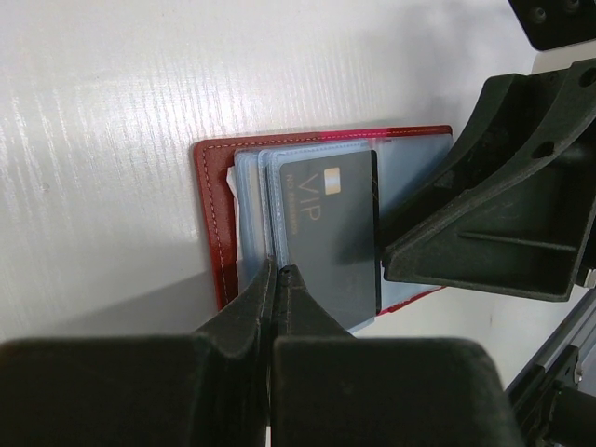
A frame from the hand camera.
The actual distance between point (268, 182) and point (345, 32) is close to 0.09 metres.
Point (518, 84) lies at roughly 0.18 metres from the camera.
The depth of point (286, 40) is 0.16 metres.
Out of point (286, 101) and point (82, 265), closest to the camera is point (82, 265).
